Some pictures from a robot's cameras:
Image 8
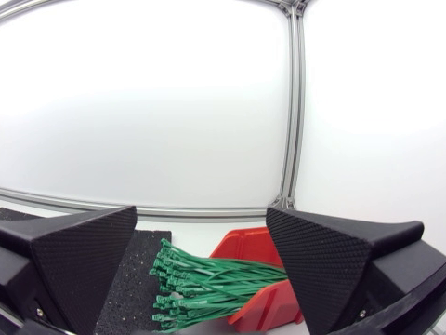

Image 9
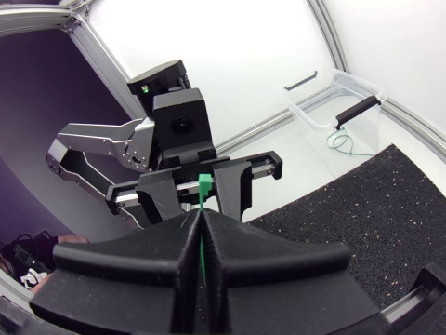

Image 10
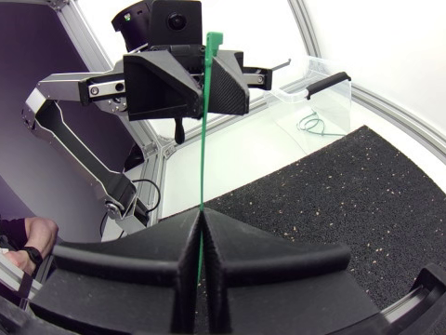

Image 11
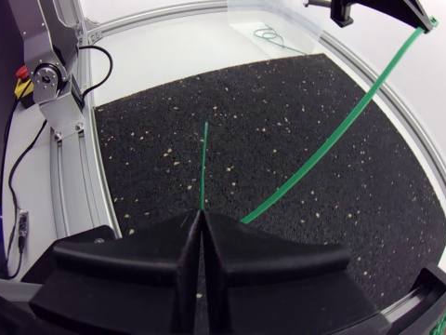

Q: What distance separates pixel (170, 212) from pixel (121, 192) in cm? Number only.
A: 7.1
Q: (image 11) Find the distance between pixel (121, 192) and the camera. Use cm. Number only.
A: 25.1
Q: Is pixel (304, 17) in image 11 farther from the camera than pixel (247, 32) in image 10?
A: no
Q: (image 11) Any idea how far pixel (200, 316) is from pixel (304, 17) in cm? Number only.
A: 64.2
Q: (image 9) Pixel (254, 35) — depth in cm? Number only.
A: 59.0
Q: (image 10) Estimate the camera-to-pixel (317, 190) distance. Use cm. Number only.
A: 39.1
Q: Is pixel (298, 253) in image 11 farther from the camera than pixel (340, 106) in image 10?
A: no
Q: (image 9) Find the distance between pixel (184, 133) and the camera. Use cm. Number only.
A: 17.6
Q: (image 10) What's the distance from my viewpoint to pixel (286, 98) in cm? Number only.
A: 38.4
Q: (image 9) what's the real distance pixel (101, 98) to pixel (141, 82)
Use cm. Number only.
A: 214.3
